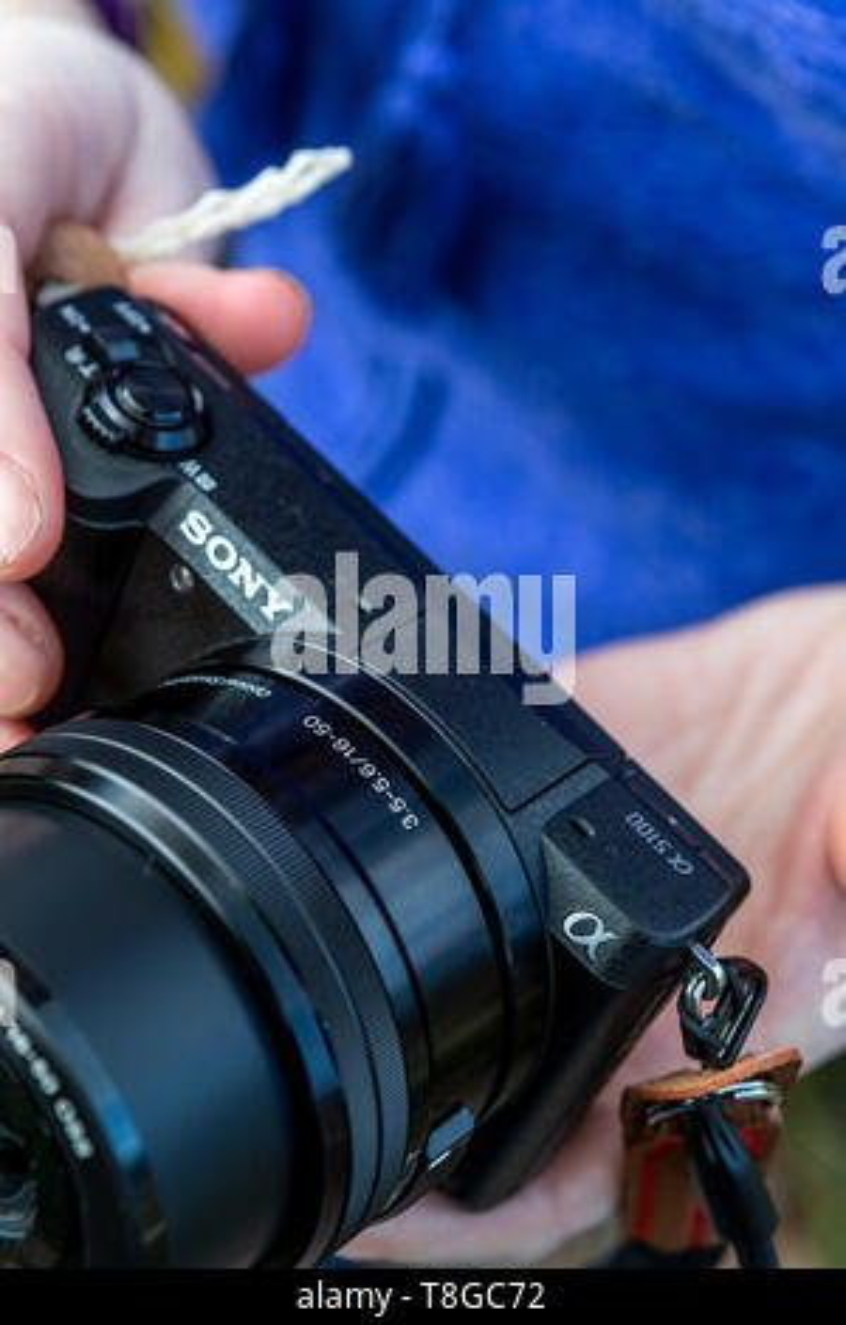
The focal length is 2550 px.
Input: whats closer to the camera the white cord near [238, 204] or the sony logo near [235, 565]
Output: The sony logo.
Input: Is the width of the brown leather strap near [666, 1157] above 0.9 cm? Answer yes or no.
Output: Yes.
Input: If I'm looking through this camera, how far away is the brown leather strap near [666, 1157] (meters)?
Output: 0.318 m.
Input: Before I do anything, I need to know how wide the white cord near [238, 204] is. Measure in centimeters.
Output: 0.5 cm.
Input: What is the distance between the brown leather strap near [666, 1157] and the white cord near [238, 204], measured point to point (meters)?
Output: 0.137 m.
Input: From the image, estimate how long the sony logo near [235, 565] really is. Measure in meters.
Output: 0.016 m.
